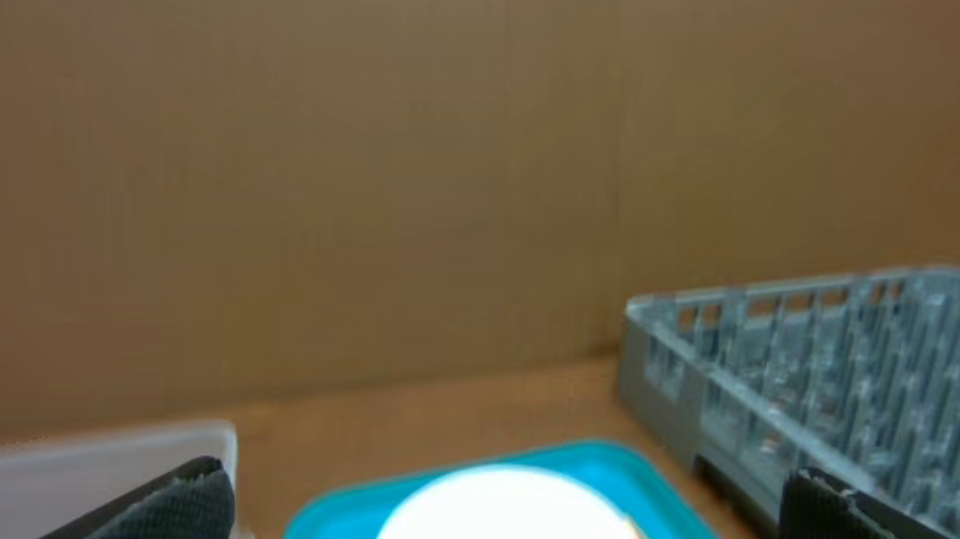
How far must I push the gripper forward so the fingertips line up with the tub at <82, 461> (centimeters)?
Answer:
21.6 cm
Give me the in-plane correction for aiming the gripper at the teal tray at <322, 523>. (Unit: centimeters)
Answer:
left by 14.5 cm, down by 29.2 cm
How far forward of the tool tip is the teal tray at <322, 523>, along the tool axis (centimeters)?
Answer:
24.9 cm
The plates at <506, 532> - up or down from the gripper axis in the wrist image?
Answer:
down
gripper pushed 35 cm where it points... still short of the plates at <506, 532>? Yes or no?
Answer:
no
How far must the arm move sideways so the gripper is aligned with the tub at <82, 461> (centimeters)?
Answer:
left by 28.1 cm
